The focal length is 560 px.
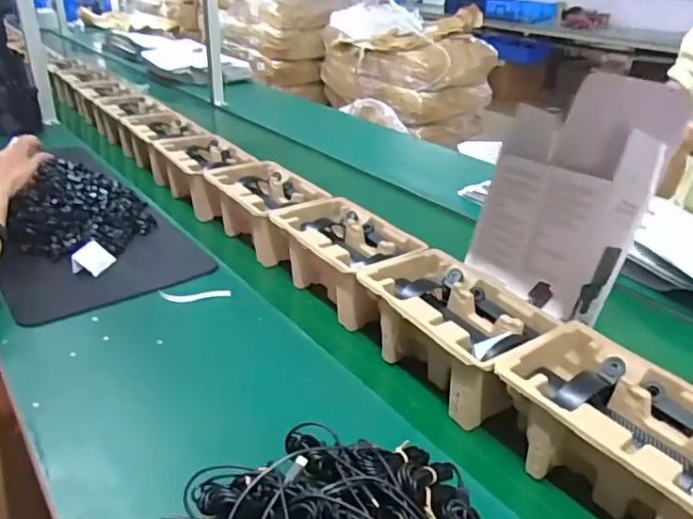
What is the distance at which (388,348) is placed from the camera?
0.72 metres

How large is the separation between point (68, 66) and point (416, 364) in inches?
67.16

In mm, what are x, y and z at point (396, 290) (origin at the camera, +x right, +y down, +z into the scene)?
(65, 40, 720)

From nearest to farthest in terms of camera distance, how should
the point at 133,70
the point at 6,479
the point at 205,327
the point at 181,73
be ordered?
1. the point at 205,327
2. the point at 6,479
3. the point at 181,73
4. the point at 133,70

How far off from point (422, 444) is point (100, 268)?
58.0cm

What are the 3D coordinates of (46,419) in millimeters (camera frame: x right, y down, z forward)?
(-324, 173, 602)

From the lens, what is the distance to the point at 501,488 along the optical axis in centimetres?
58.4

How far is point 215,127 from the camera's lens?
190.0 centimetres

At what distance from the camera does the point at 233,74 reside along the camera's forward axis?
223.2 centimetres

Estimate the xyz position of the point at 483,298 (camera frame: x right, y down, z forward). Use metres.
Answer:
(0.175, 0.050, 0.713)

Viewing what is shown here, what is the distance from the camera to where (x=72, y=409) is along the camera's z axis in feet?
2.03

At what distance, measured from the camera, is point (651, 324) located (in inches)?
37.23

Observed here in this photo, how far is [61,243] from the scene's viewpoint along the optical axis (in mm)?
918

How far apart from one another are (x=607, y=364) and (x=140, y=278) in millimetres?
707

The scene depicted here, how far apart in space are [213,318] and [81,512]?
0.34 meters

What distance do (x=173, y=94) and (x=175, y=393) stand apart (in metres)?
1.80

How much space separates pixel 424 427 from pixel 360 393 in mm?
95

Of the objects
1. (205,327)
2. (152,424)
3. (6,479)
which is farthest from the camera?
(6,479)

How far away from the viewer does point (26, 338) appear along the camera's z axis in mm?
755

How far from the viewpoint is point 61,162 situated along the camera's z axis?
1095 millimetres

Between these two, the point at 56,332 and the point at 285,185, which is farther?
the point at 285,185

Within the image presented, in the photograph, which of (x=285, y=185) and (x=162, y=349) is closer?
(x=162, y=349)
